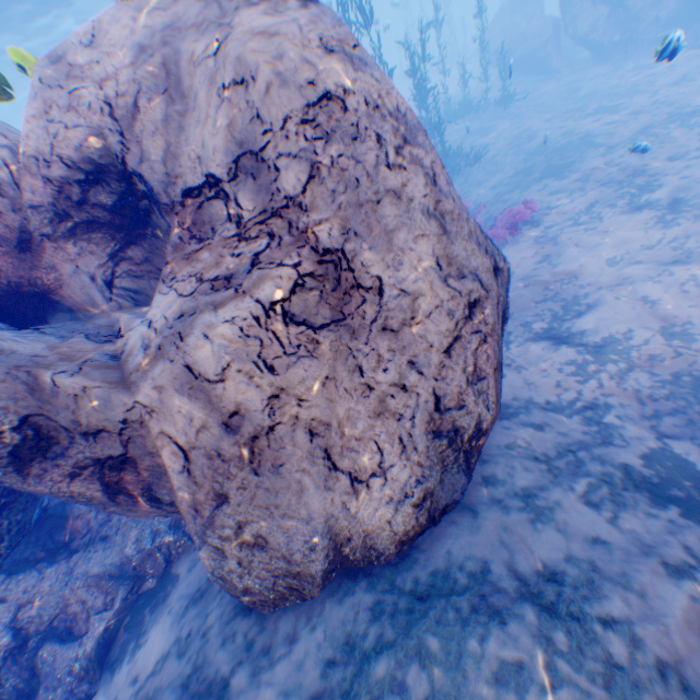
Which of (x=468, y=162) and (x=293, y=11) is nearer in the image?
(x=293, y=11)

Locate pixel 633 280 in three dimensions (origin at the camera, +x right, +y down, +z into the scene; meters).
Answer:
(5.89, -1.44, 7.26)

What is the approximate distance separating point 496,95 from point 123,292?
85.3ft

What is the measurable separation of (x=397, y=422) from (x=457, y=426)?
614 mm

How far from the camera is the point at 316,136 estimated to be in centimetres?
318

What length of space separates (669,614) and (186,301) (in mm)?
5036

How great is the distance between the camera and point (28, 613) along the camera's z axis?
5.04 m

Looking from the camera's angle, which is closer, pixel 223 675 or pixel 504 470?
pixel 223 675

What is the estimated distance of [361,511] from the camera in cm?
328

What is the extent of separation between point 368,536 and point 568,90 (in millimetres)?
23698

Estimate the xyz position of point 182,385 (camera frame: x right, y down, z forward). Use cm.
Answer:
(-150, 32, 313)

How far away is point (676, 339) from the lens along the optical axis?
19.6 feet

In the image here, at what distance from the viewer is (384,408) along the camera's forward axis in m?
3.27

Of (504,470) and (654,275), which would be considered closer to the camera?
(504,470)

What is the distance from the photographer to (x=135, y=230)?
15.4 feet

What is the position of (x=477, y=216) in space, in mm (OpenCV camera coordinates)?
(4710, -4953, 12938)

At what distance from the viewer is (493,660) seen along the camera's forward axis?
2.78m

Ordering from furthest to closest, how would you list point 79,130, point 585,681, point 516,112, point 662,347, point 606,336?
point 516,112
point 606,336
point 662,347
point 79,130
point 585,681

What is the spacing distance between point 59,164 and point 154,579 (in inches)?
232

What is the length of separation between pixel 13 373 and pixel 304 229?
2940mm

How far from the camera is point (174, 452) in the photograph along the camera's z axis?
3.32 m

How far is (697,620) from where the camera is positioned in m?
2.88

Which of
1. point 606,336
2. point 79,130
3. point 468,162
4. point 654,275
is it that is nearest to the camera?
point 79,130
